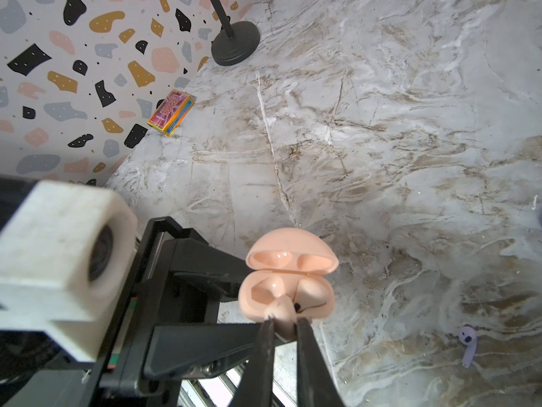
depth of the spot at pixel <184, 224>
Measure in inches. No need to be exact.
approx. 15 in
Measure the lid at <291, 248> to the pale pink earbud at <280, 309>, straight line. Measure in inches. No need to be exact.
approx. 1 in
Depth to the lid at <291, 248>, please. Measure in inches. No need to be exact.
approx. 4 in
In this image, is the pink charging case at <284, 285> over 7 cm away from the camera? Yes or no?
yes
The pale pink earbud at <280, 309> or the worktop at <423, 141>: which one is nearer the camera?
the pale pink earbud
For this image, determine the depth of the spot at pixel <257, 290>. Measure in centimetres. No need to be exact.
approx. 11 cm
